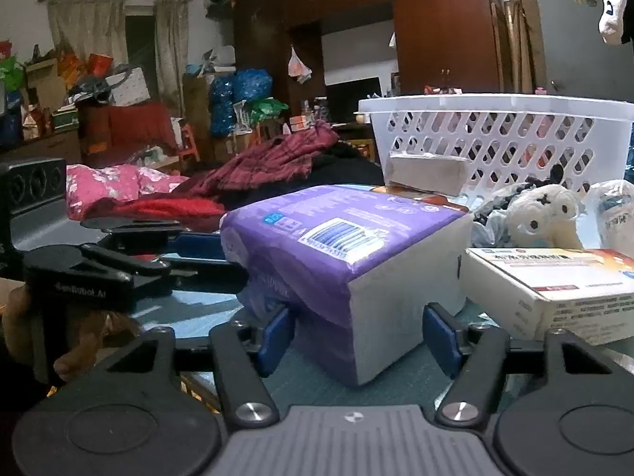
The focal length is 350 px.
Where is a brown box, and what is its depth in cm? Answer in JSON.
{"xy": [425, 174], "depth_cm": 27.8}
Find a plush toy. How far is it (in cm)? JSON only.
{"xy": [547, 212], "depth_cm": 18.7}
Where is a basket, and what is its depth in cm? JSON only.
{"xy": [496, 137], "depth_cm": 27.2}
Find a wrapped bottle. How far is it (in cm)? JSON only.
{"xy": [623, 217], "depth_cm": 19.3}
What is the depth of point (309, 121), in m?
3.218
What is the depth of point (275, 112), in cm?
304.7
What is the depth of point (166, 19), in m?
2.912
